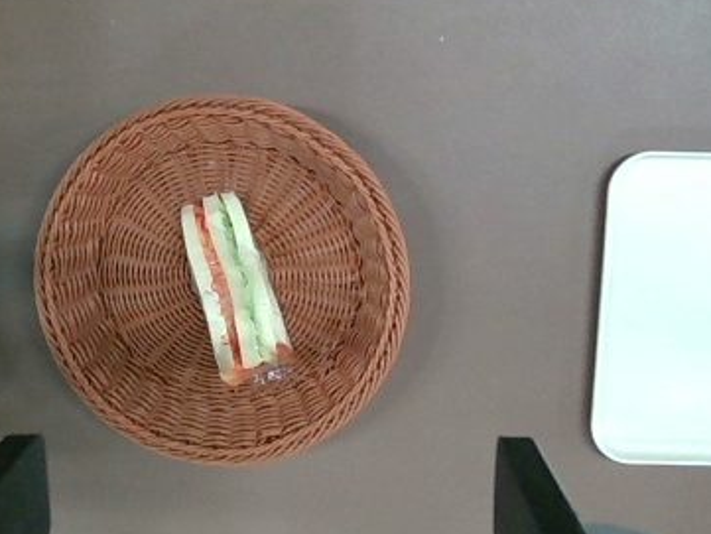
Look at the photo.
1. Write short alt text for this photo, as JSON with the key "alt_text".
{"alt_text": "Top-down view of a wrapped sandwich in a round brown basket, with a white tray to the right on a grey surface"}
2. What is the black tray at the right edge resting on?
The tray is white; it's on a grey surface.
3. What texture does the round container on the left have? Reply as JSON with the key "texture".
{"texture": "woven wicker"}
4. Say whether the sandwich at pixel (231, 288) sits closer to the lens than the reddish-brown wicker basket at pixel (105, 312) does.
yep
